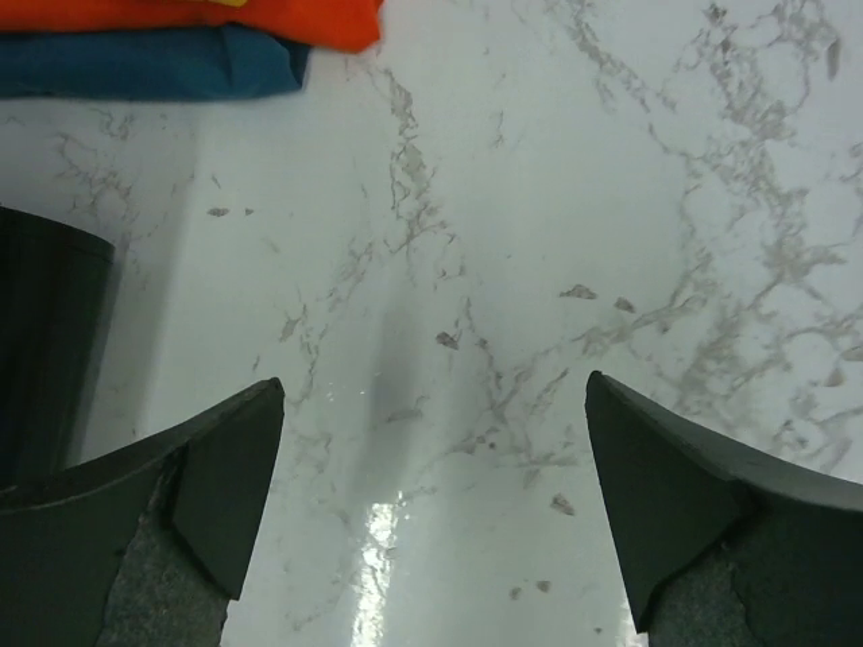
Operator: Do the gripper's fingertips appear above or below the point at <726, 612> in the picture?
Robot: In the picture, the gripper's fingertips are above the point at <726, 612>.
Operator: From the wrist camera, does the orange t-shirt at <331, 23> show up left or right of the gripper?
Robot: Left.
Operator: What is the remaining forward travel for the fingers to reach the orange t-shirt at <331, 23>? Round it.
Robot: 0.18 m ahead.
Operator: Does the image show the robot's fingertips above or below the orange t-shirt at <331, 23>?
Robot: The robot's fingertips appear below the orange t-shirt at <331, 23> in the image.
